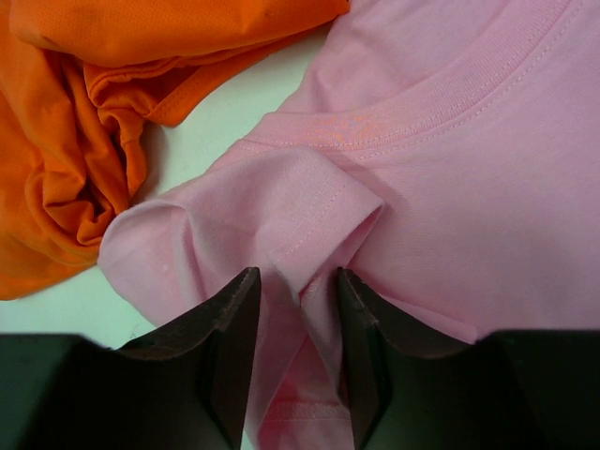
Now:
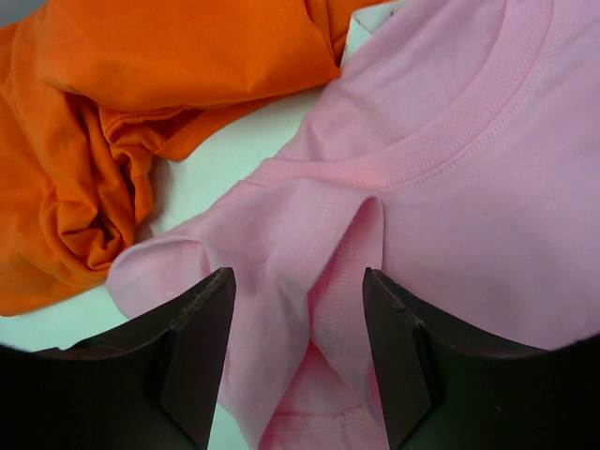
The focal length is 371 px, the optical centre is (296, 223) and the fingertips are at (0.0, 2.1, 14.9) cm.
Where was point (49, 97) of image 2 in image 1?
[27, 56]
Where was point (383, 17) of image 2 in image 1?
out of view
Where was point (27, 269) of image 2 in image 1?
[18, 249]
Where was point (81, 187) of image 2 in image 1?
[66, 156]
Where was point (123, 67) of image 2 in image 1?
[101, 12]
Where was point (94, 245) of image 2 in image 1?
[83, 218]
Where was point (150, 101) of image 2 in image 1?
[135, 52]
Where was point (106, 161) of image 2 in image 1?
[93, 127]
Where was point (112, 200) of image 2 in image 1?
[102, 169]
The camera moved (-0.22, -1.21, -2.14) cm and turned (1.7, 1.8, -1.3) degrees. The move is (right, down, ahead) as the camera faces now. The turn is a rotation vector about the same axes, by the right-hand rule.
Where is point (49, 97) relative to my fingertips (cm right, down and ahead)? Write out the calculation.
Same point in image 1: (27, 56)
Lens distortion: small
With the camera's turn undone = (27, 56) rotated by (-1.7, -1.8, 1.3) degrees = (16, 59)
Shift in y = 59 - 97 = -38 px
Pixels from centre = 59 - 223 = -164 px
Depth = (focal length * move down - pixels from centre * move ahead) / shift = (371 * (-1.21) - (-164) * (-2.14)) / (-38) = (-448.91 - 350.96) / (-38) = -799.87 / (-38) = 21.0 cm
Right of the camera ~ -14.2 cm
Down from the camera ~ -7.3 cm
From the fingertips = (right, down, depth) - fingertips = (-14.2, -7.3, 21.0) - (0.0, 2.1, 14.9) = (-14.2, -9.4, 6.1) cm
If I closed now, would that point be between the fingertips? no
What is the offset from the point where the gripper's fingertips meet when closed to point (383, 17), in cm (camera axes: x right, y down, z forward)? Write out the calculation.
Same point in image 1: out of view, so can't triangulate
Depth ~ 16.1 cm
Right of the camera ~ 3.8 cm
Down from the camera ~ -9.1 cm
From the fingertips = (right, down, depth) - fingertips = (3.8, -9.1, 16.1) - (0.0, 2.1, 14.9) = (3.8, -11.2, 1.2) cm
If I closed now, would that point be between the fingertips? no
